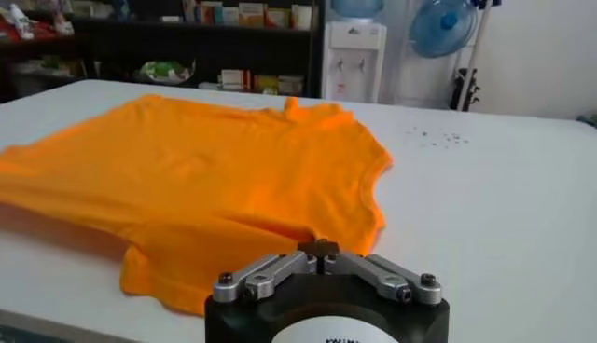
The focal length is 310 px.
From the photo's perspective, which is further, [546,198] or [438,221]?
[546,198]

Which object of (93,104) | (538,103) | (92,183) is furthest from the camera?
(538,103)

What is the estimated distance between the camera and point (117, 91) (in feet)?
2.43

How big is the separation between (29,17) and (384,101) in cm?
235.4

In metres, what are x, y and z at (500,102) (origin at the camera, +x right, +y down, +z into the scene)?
(1.210, -0.432, 1.849)

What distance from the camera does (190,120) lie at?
0.59 meters

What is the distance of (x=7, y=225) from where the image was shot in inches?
12.72

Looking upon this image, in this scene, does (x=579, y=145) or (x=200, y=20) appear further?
(x=200, y=20)

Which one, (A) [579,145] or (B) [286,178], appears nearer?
(B) [286,178]

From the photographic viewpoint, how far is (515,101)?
6.005 feet

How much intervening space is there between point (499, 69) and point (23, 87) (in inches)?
130.43

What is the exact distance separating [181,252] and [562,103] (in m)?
2.29

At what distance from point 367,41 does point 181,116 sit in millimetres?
1154

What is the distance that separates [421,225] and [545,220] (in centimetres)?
15.0

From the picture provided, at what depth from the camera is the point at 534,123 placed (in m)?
0.61

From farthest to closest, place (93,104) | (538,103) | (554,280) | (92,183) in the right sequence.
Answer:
(538,103) → (93,104) → (92,183) → (554,280)

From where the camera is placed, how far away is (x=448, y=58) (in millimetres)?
1780

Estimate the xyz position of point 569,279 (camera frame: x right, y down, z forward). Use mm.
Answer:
(246, 98, 279)

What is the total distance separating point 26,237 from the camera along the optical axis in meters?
0.31

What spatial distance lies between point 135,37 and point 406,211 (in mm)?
2311

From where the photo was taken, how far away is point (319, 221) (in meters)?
0.34

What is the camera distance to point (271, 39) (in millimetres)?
1882

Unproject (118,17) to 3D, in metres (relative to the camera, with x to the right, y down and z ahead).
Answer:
(-1.115, -0.942, 1.833)
